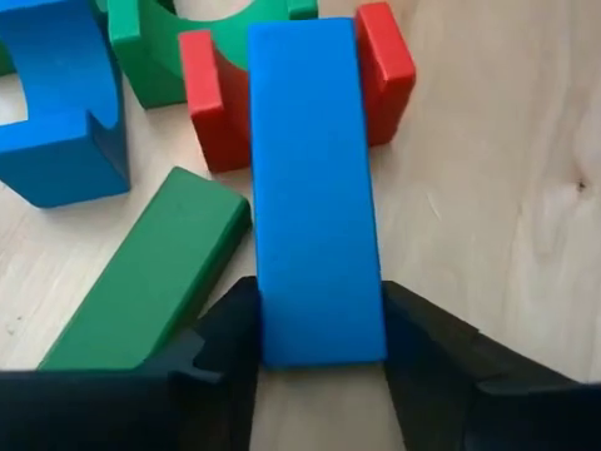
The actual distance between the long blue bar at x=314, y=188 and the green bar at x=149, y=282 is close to 4.7 cm.
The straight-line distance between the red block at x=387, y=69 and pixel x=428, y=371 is 7.3 cm.
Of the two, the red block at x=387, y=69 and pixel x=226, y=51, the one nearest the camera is the red block at x=387, y=69.
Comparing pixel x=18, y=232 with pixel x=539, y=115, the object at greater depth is pixel x=539, y=115.
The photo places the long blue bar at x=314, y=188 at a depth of 10.0 cm.
